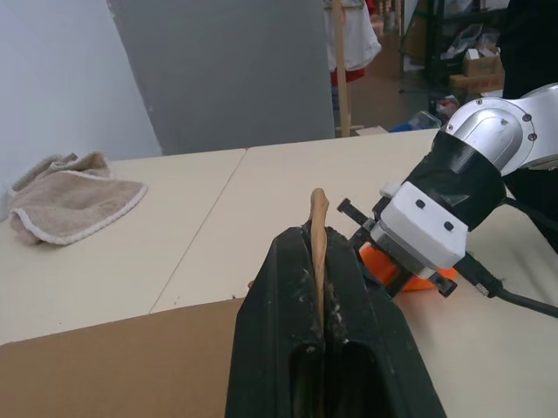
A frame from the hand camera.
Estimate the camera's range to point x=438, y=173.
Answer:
21.7 cm.
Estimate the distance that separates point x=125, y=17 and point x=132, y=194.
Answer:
53.4 cm.
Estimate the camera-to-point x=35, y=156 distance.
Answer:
62.1 cm.
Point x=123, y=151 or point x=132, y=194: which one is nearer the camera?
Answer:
Point x=132, y=194.
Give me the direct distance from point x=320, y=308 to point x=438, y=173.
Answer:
18.5 cm.
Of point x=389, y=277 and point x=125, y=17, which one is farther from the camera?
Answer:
Point x=125, y=17.
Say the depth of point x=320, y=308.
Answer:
6.3 cm.
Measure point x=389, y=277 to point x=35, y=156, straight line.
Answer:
66.7 cm.
